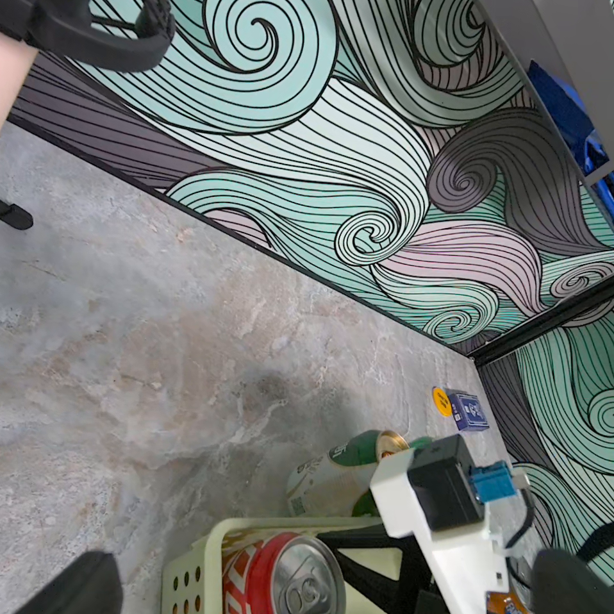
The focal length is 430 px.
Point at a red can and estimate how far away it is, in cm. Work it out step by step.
Pixel: (282, 577)
Edges: (224, 605), (344, 602)
Apparent span = sqrt((344 - 224)^2 + (605 - 602)^2) = 120 px
Actual span: about 6.9 cm
Depth = focal length * actual span / apparent span = 430 * 6.9 / 120 = 24.7 cm
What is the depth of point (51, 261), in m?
0.353
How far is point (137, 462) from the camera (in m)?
0.327
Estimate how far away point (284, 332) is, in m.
0.526
